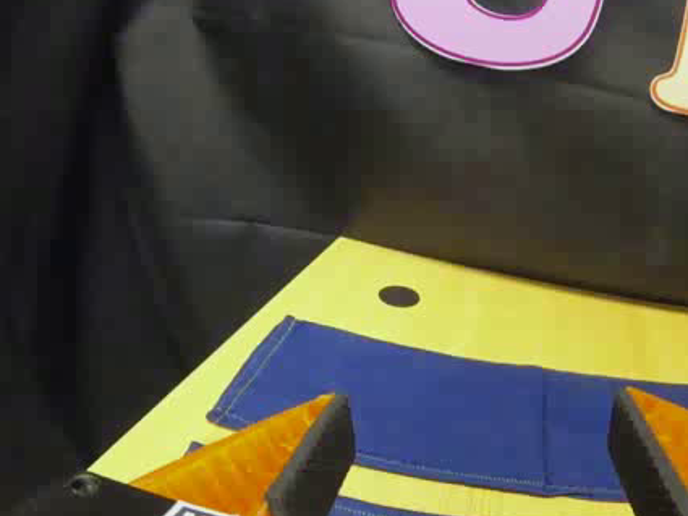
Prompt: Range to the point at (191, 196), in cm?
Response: 78.5 cm.

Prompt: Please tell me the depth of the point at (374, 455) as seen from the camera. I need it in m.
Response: 0.392 m.

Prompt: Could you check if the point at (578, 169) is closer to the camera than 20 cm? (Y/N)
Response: N.

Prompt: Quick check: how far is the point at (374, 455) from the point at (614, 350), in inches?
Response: 12.2 in.

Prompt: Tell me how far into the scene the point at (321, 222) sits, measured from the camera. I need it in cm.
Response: 75.0 cm.

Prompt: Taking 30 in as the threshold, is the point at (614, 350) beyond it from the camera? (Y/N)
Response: N.

